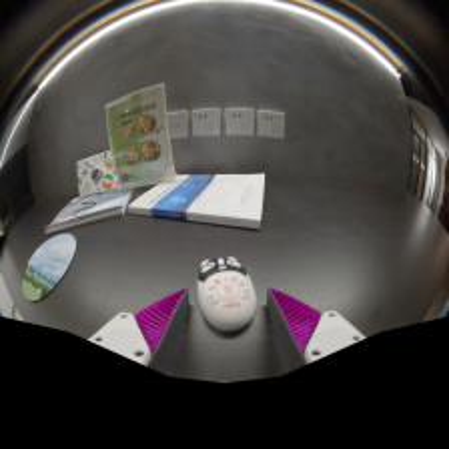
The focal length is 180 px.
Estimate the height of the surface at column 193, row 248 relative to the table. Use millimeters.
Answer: About 0 mm.
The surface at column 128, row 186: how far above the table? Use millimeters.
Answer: About 19 mm.
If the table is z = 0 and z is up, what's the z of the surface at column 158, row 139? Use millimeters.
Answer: About 156 mm.
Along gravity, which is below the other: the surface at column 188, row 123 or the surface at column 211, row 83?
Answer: The surface at column 188, row 123.
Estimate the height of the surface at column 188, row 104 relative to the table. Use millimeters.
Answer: About 261 mm.
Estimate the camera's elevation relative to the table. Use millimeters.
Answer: About 179 mm.
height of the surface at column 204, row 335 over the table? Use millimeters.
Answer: About 0 mm.
